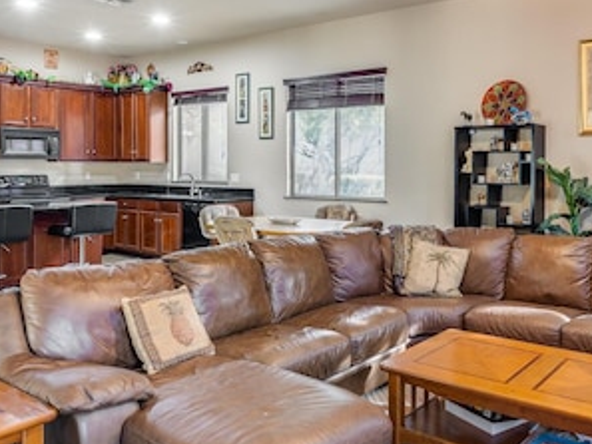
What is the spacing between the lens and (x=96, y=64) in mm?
9193

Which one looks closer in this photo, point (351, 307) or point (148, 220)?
point (351, 307)

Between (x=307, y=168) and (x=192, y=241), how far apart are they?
1880mm

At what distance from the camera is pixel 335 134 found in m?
6.89

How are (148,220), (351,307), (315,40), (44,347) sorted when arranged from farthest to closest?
(148,220), (315,40), (351,307), (44,347)

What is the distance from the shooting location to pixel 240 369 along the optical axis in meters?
2.63

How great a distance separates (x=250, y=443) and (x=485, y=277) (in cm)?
263

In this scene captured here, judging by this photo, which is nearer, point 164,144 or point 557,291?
point 557,291

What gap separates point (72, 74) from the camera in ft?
29.4

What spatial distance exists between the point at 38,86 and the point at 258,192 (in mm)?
3239

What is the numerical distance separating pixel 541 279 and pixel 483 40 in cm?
257

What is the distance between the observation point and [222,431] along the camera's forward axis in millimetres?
2085

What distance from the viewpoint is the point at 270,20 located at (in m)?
6.74

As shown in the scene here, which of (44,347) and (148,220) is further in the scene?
(148,220)

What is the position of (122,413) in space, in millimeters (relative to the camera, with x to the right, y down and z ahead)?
(-582, 651, 2296)

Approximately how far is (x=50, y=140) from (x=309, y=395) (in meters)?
7.24

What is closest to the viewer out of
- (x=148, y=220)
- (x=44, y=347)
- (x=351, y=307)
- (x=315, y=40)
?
(x=44, y=347)

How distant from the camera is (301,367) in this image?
9.95 ft

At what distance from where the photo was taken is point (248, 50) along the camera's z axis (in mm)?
7657

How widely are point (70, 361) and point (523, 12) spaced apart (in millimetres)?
4550

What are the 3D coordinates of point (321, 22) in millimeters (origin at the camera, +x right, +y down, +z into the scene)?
(302, -2244, 6743)

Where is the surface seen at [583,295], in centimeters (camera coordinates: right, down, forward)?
(185, 48, 380)

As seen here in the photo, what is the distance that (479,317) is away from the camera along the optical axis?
371 centimetres
